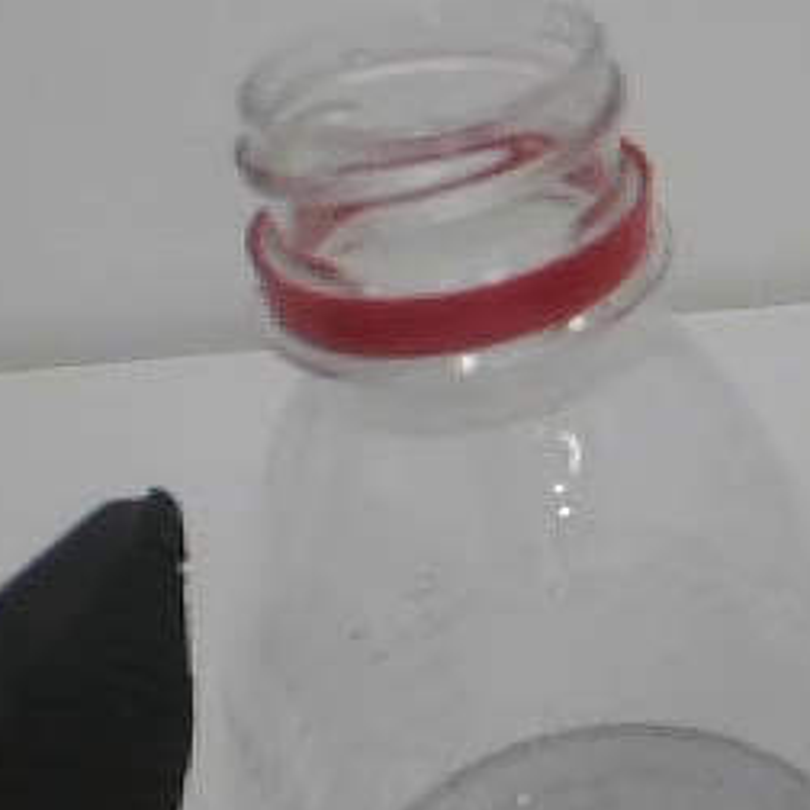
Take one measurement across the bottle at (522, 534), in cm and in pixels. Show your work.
Physical span ≈ 14.5 cm
Edges: (255, 550), (801, 518)
Span in pixels = sqrt((801 - 255)^2 + (550 - 518)^2) = 547 px
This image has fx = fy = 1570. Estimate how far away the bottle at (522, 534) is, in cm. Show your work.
Depth = focal length * physical span / span in pixels = 1570 * 14.5 / 547 = 41.6 cm
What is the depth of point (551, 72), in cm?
47.8
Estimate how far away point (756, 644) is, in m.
0.365
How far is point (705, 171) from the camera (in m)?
0.495
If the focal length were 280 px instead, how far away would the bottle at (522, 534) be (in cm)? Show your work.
Depth = focal length * physical span / span in pixels = 280 * 14.5 / 547 = 7.4 cm
